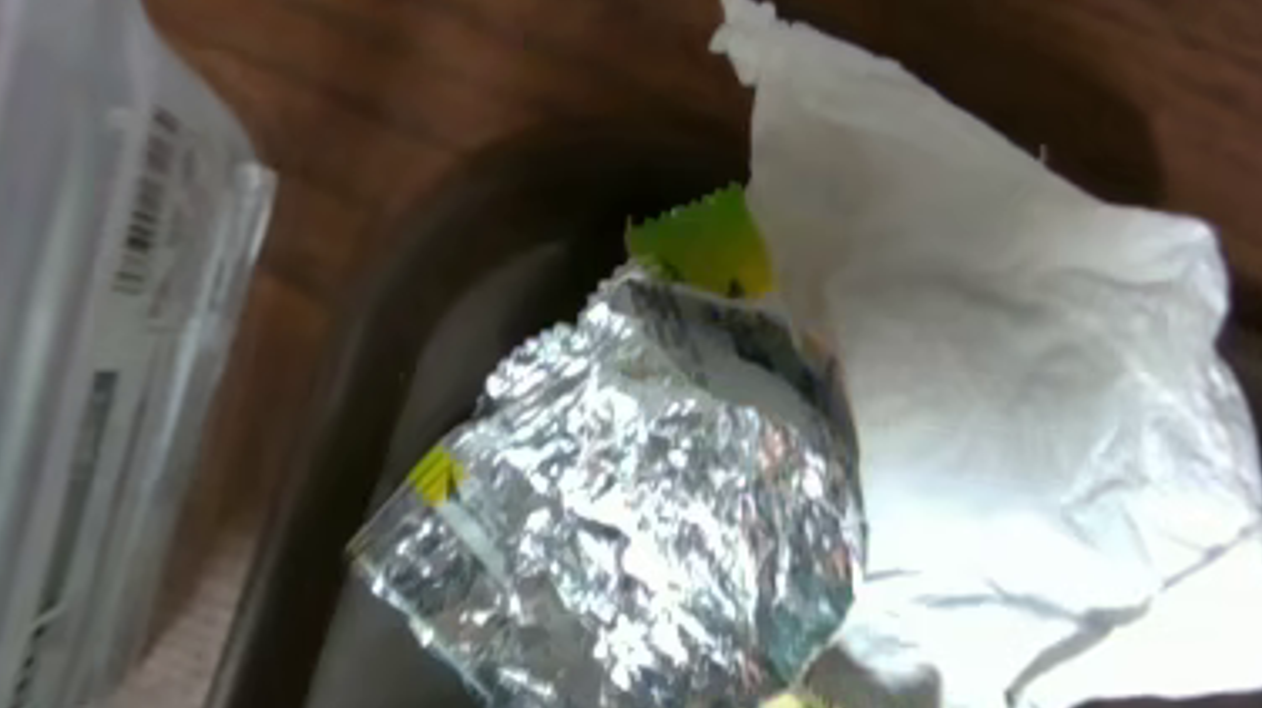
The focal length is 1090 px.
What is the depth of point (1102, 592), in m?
0.171
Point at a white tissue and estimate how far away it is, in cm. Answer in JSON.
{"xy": [1095, 572], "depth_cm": 17.0}
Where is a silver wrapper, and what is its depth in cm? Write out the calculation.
Position in the image: (609, 551)
Endpoints: (512, 357), (753, 704)
Size in pixels = √((753 - 512)² + (704 - 357)²) = 422 px
Actual size ≈ 6.7 cm
Depth = focal length · actual size / size in pixels = 1090 · 6.7 / 422 = 17.3 cm
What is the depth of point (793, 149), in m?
0.151
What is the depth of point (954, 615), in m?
0.178
